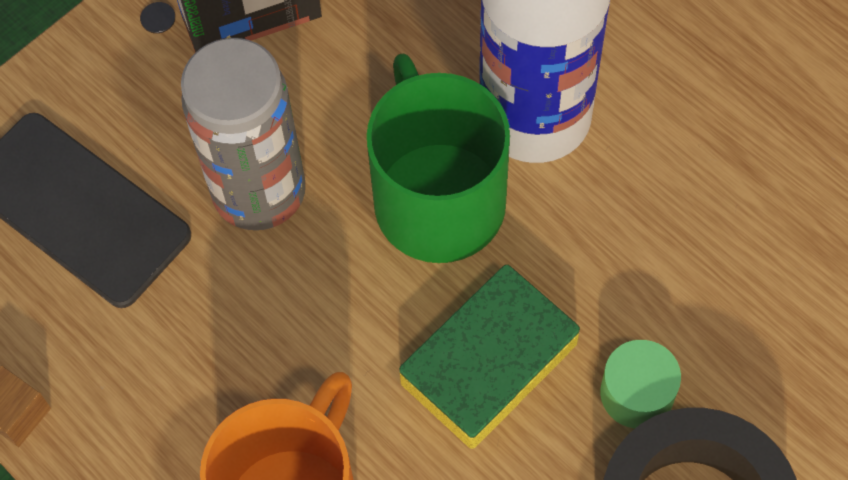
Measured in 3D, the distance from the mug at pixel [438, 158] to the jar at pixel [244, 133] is eighteen centimetres.
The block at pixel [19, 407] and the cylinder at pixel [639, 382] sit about thirty-seven centimetres from each other.
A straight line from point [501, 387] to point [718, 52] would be twenty-nine centimetres long.
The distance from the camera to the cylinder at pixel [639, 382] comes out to ninety-nine centimetres.
